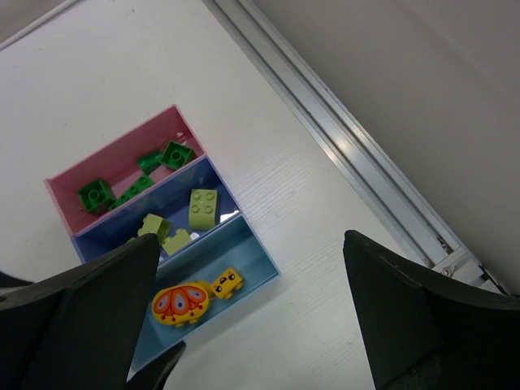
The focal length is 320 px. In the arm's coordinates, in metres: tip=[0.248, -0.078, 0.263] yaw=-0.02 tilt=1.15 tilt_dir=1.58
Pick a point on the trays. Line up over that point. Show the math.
Trays: at (244, 260)
Spot straight below the gripper: (272, 268)
Error right in the image ≈ -0.033 m
Error up in the image ≈ 0.011 m
Image right, in the arm's axes = (cos(yaw), sin(yaw)) = (cos(-0.02), sin(-0.02)) = (1.000, -0.020)
Image up, in the arm's axes = (-sin(yaw), cos(yaw)) = (0.020, 1.000)
Move = error right * image right + error up * image up = -0.033 * (1.000, -0.020) + 0.011 * (0.020, 1.000) = (-0.033, 0.012) m
Goal = tip + move = (0.248, -0.078) + (-0.033, 0.012) = (0.215, -0.066) m
Distance to move = sqrt((-0.033)^2 + 0.012^2) = 0.035 m
Lined up to begin with (within 0.02 m)? 0.035 >= 0.02, so no
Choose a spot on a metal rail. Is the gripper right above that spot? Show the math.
Metal rail: at (348, 153)
Spot straight below the gripper: (272, 268)
Error right in the image ≈ 0.104 m
Error up in the image ≈ 0.149 m
Image right, in the arm's axes = (cos(yaw), sin(yaw)) = (cos(-0.02), sin(-0.02)) = (1.000, -0.020)
Image up, in the arm's axes = (-sin(yaw), cos(yaw)) = (0.020, 1.000)
Move = error right * image right + error up * image up = 0.104 * (1.000, -0.020) + 0.149 * (0.020, 1.000) = (0.107, 0.147) m
Goal = tip + move = (0.248, -0.078) + (0.107, 0.147) = (0.355, 0.069) m
Distance to move = sqrt(0.107^2 + 0.147^2) = 0.182 m
Lined up (within 0.02 m)? 0.182 >= 0.02, so no
